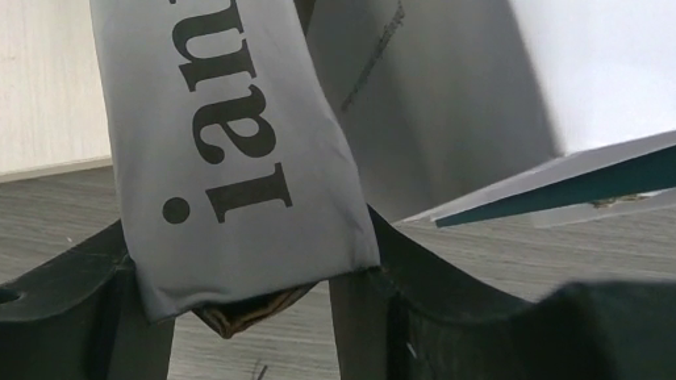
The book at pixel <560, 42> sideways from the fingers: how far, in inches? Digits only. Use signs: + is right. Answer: 1.8
